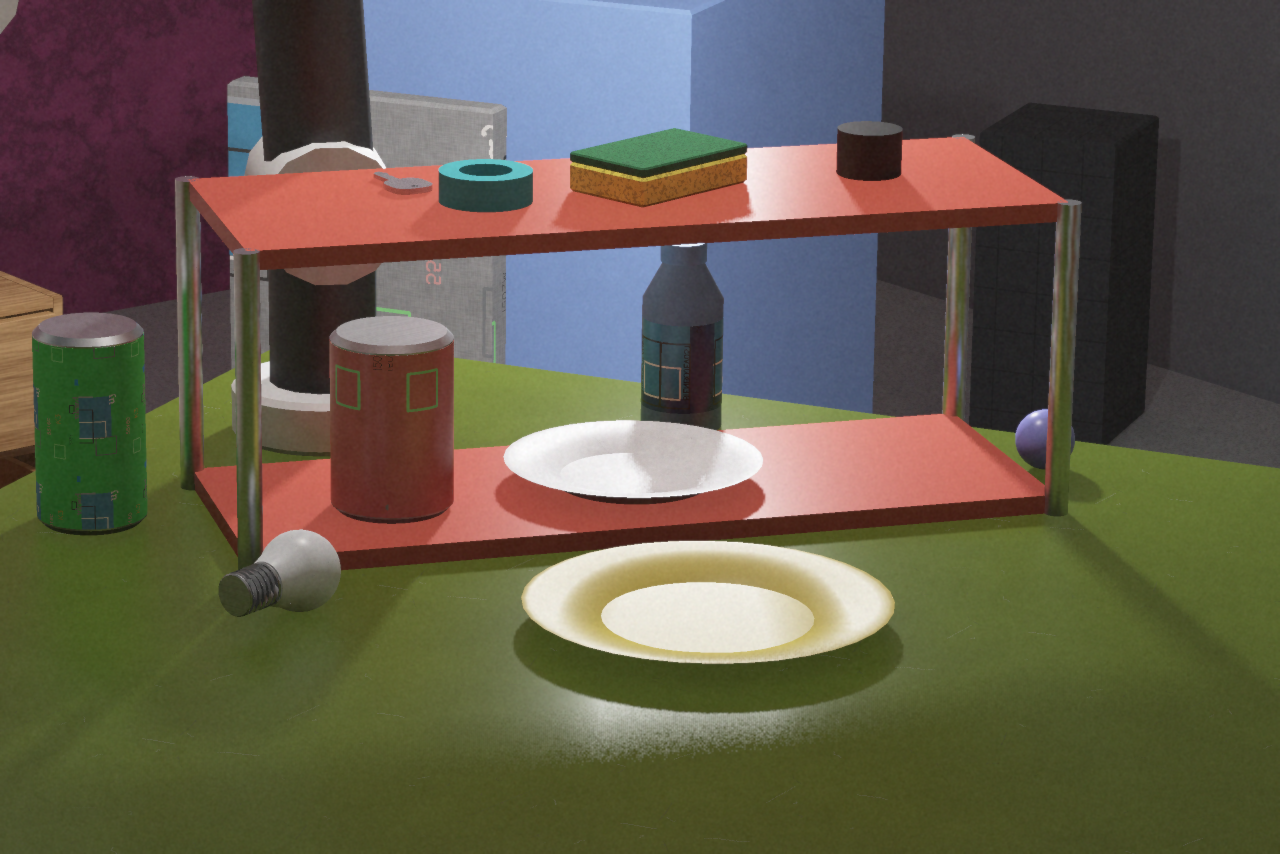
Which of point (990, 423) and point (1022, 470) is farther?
point (990, 423)

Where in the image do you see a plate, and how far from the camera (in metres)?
(708,602), 2.444 metres

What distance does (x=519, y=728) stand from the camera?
7.410 feet

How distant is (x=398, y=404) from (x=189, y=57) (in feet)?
13.332

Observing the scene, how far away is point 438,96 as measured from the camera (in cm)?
433.6

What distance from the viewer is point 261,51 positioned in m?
2.677

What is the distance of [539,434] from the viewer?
2678mm

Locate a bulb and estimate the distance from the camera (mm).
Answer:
(284, 576), 2398 mm

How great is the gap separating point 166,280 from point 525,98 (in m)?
2.369

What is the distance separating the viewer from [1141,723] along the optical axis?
227.8cm

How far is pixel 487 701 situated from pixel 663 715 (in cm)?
9.6

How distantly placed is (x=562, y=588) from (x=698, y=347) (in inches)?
13.93

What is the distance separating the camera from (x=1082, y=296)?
5.850m

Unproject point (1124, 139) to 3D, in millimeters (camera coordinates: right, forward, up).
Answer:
(657, 5816, 390)

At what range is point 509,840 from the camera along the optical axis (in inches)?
83.09

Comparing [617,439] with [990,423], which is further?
[990,423]

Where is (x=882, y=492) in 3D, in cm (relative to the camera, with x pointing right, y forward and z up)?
(14.8, 262.1, -4.0)

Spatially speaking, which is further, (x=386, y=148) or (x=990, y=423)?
(x=990, y=423)

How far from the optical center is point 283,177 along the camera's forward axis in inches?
102.45
